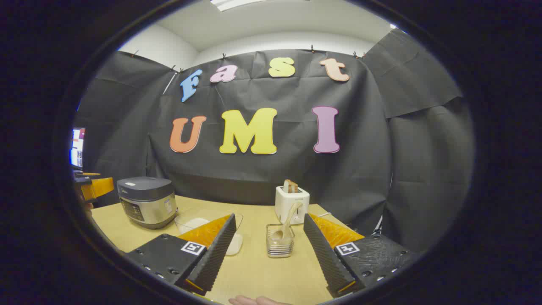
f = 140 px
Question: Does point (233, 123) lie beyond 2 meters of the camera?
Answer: No

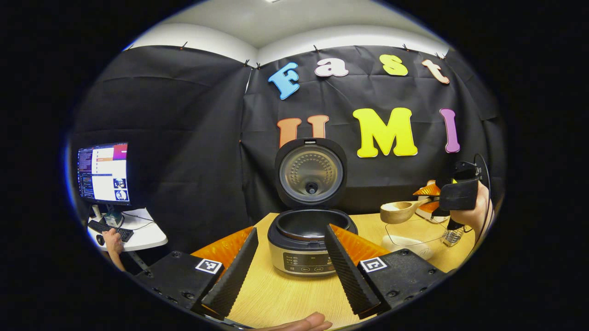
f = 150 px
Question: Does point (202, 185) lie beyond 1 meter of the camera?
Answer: No

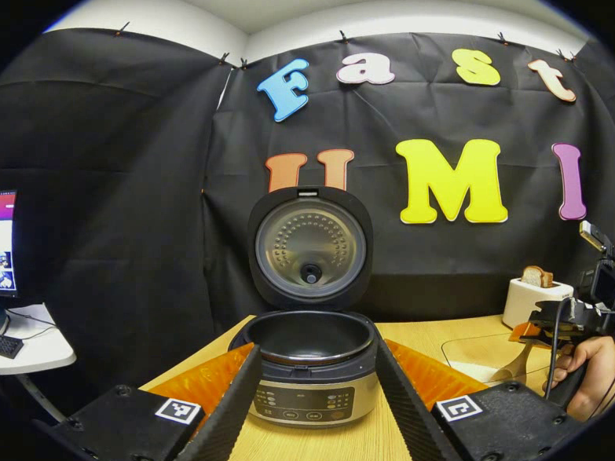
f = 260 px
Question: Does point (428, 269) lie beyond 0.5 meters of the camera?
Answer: Yes

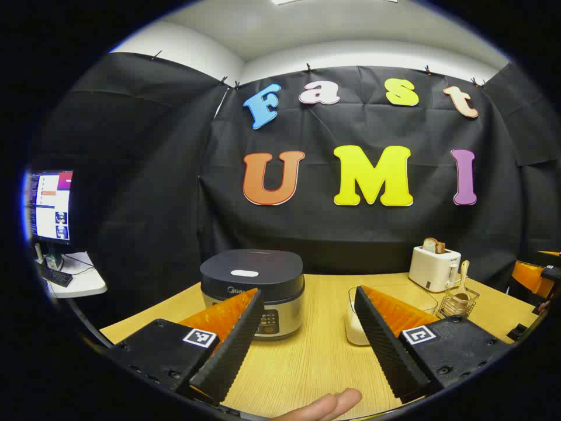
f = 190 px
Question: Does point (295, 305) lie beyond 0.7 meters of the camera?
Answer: No

